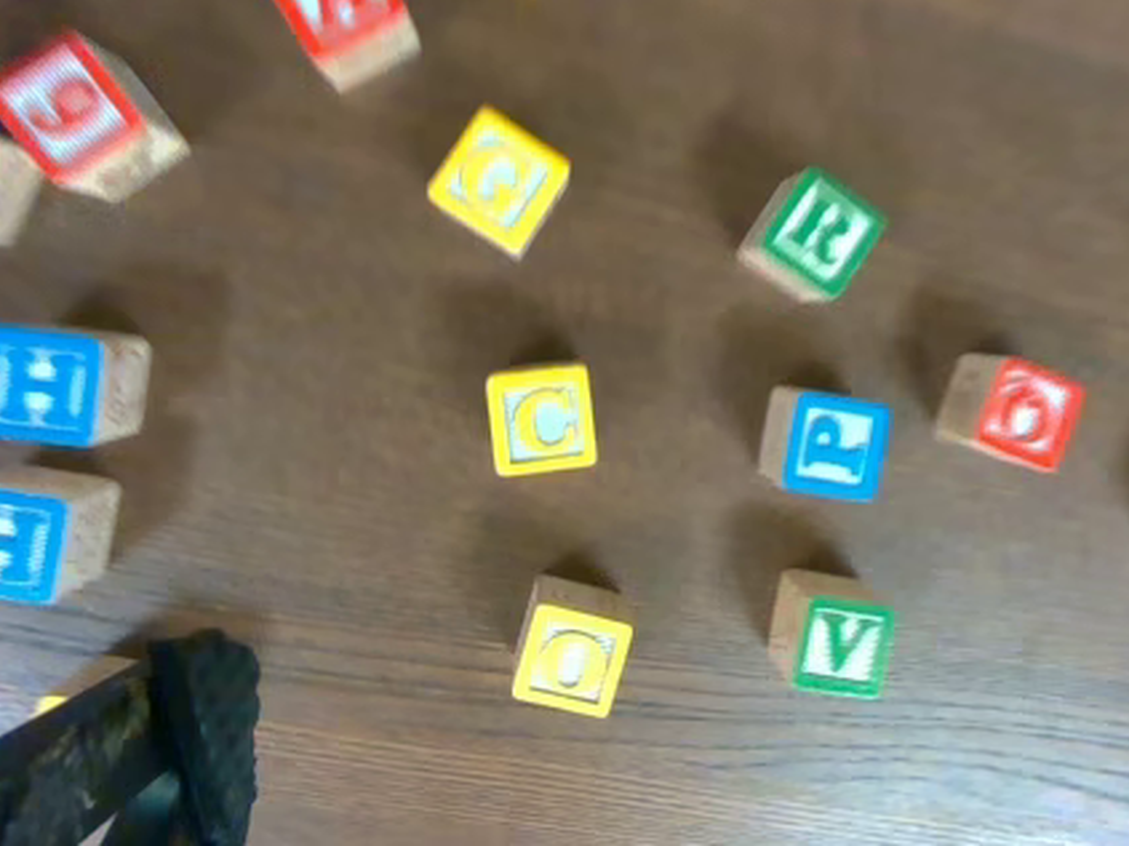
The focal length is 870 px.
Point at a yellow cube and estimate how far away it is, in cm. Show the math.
Pixel: (500, 182)
Edges: (452, 150), (548, 213)
Span in the image = √((548 − 452)² + (213 − 150)²) = 115 px
Physical span ≈ 3.3 cm
Distance = focal length × physical span ÷ span in the image = 870 × 3.3 ÷ 115 = 25.0 cm
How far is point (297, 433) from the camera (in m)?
0.275
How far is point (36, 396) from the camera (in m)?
0.234
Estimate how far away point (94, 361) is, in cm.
23.8
